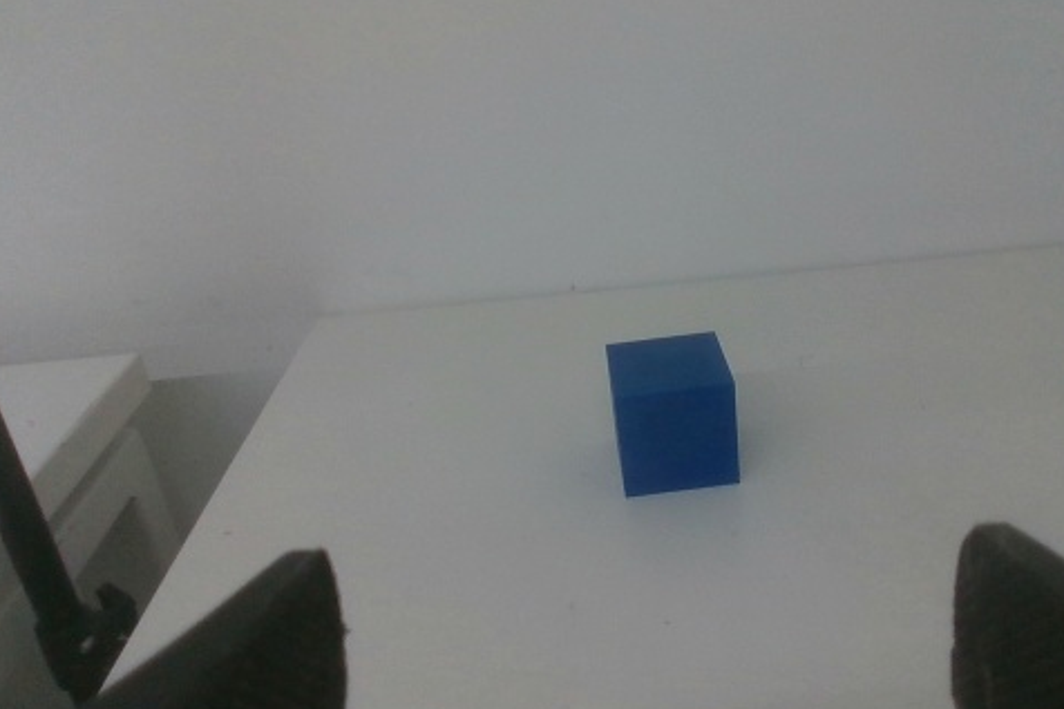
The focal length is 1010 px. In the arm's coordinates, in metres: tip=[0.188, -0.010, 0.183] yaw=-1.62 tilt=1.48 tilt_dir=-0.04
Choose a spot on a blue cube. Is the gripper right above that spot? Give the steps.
Blue cube: pixel (673, 414)
Going straight down, the gripper lands: below the picture
Offset right in the picture ≈ 0.007 m
Offset up in the picture ≈ 0.271 m
Picture right, in the arm's axes = (cos(yaw), sin(yaw)) = (cos(-1.62), sin(-1.62)) = (-0.049, -0.999)
Picture up, in the arm's axes = (-sin(yaw), cos(yaw)) = (0.999, -0.049)
Move = offset right · picture right + offset up · picture up = 0.007 · (-0.049, -0.999) + 0.271 · (0.999, -0.049) = (0.270, -0.020) m
Target = tip + move = (0.188, -0.010) + (0.270, -0.020) = (0.458, -0.030) m
Distance to move = √(0.270² + (-0.020)²) = 0.271 m
Lined up (within 0.02 m)? 0.271 ≥ 0.02, so no
